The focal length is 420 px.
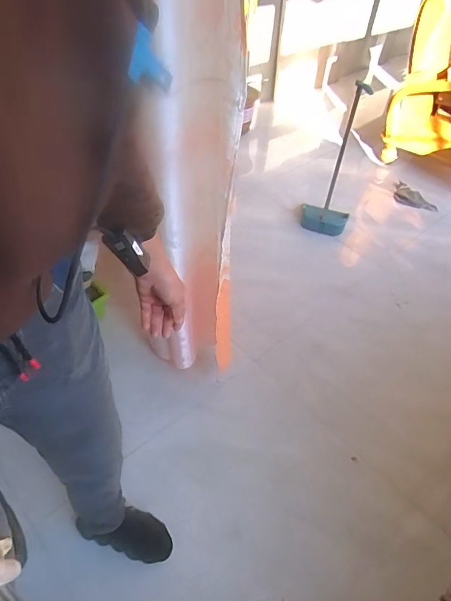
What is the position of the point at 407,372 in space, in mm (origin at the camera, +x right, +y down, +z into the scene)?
(755, 297, 1738)

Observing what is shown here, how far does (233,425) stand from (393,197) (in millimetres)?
1454

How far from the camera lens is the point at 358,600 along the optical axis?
3.142 ft

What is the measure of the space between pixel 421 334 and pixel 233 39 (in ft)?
4.923

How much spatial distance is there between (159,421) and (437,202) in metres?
1.666

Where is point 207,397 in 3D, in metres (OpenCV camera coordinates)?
(-0.054, 0.299, 1.283)

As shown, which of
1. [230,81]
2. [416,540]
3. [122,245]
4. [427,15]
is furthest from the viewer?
[427,15]

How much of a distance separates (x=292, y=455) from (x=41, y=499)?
2.206 ft

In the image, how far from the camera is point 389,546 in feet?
3.419

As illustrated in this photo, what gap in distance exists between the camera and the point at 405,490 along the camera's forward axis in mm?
1140

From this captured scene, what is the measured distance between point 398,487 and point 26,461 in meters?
1.002

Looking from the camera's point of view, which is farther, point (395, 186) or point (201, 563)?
point (395, 186)

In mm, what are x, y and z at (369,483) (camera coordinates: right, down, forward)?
(394, 501, 1148)

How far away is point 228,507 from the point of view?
3.562 ft

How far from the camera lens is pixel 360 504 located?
1110 mm

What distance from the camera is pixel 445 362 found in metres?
1.647

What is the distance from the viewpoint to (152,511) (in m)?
1.074

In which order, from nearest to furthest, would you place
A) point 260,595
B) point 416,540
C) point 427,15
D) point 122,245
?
point 122,245
point 260,595
point 416,540
point 427,15

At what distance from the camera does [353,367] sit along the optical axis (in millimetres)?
1422

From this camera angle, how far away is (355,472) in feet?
3.822

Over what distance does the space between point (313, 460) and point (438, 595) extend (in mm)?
395

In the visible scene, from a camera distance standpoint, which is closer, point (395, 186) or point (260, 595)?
point (260, 595)
